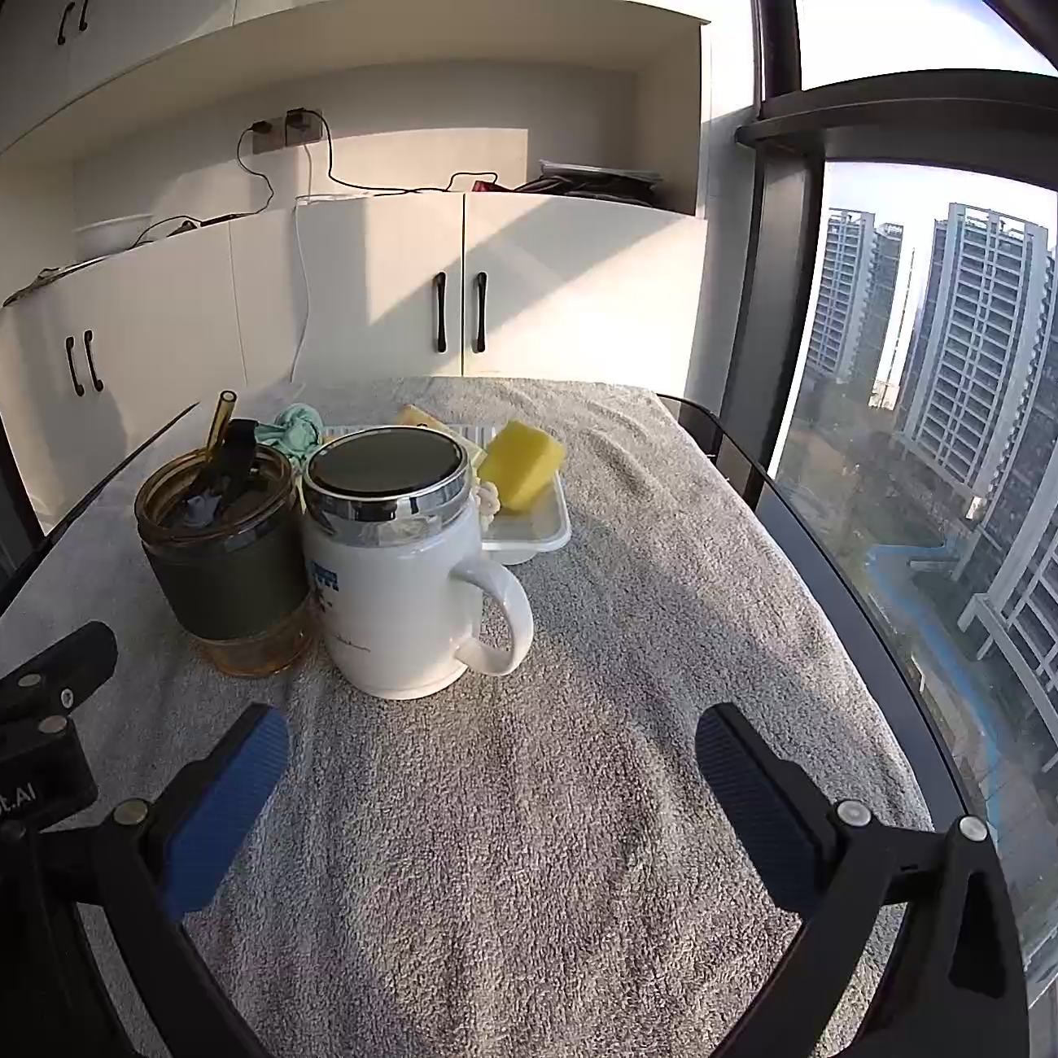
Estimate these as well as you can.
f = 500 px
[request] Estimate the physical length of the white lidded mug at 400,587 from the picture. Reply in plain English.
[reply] The span of the white lidded mug at 400,587 along its longest direction is 5.5 inches.
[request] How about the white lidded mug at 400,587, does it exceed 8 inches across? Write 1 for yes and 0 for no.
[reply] 0
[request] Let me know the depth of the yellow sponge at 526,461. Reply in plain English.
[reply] Looking through the camera, the yellow sponge at 526,461 is about 14.7 inches away.
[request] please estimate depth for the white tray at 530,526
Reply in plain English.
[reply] The range from the camera to the white tray at 530,526 is 15.2 inches.
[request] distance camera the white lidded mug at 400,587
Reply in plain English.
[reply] From the viewpoint of this photo, the white lidded mug at 400,587 is 8.3 inches away.
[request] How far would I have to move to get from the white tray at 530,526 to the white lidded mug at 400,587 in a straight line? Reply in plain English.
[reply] A string stretched from the white tray at 530,526 to the white lidded mug at 400,587 would measure 7.5 inches.
